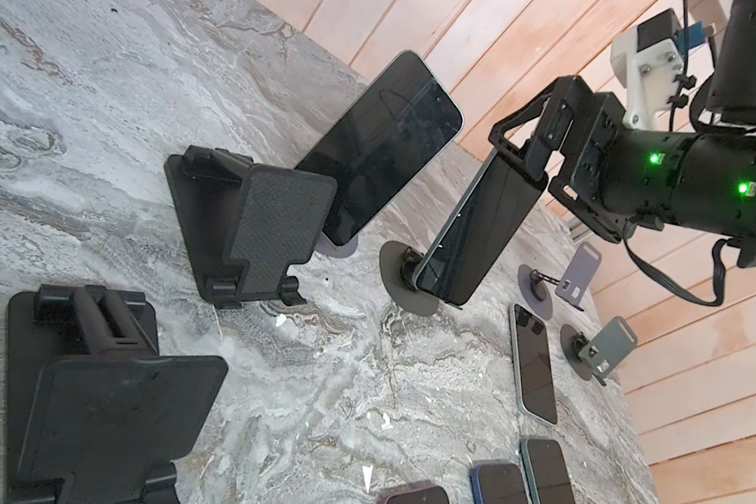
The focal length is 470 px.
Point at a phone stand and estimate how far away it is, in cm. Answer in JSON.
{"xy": [108, 407], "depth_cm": 19.6}
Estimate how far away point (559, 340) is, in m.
0.70
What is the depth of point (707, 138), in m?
0.30
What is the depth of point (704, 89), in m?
0.29
